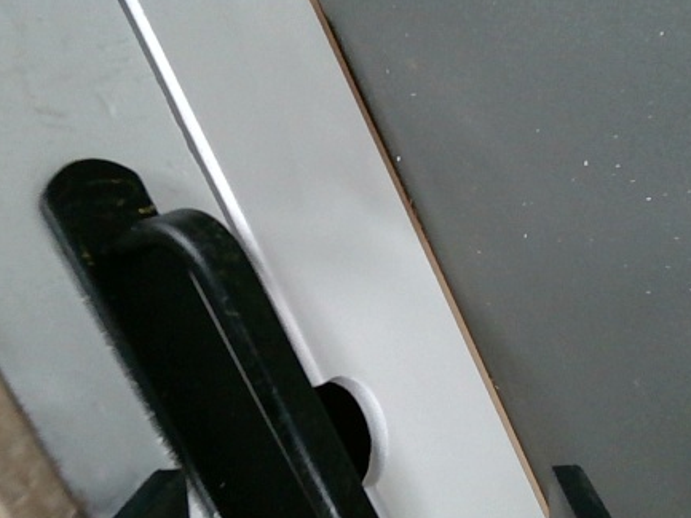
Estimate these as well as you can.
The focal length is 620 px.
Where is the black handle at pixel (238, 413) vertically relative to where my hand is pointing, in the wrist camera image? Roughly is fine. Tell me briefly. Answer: Target offset 1in up.
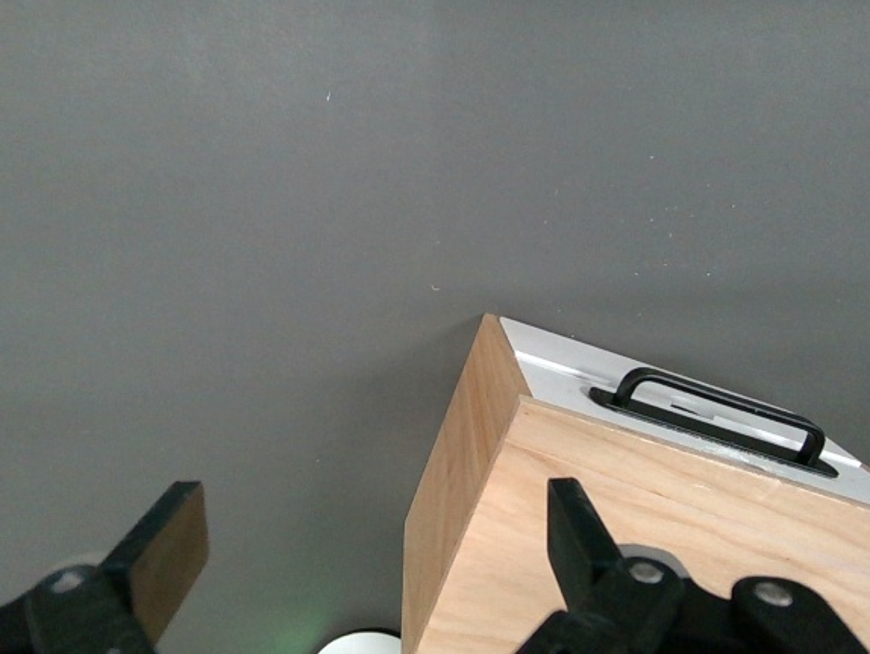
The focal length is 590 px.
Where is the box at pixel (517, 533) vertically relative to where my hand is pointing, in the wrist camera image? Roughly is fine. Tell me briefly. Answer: Target offset 5in down.
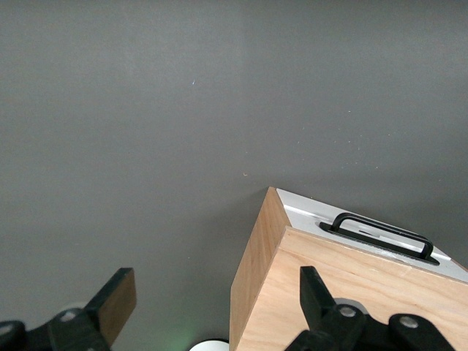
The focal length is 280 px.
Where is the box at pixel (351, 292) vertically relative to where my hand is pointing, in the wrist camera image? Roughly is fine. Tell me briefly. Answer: Target offset 5in down.
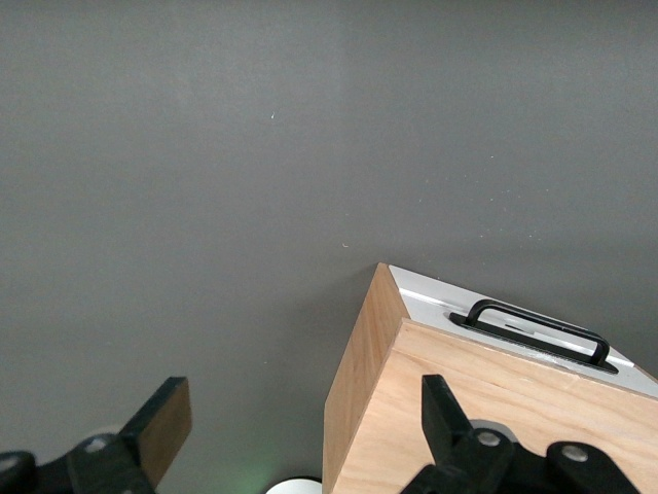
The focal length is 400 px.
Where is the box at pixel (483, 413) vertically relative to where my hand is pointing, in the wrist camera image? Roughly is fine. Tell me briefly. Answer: Target offset 5in down.
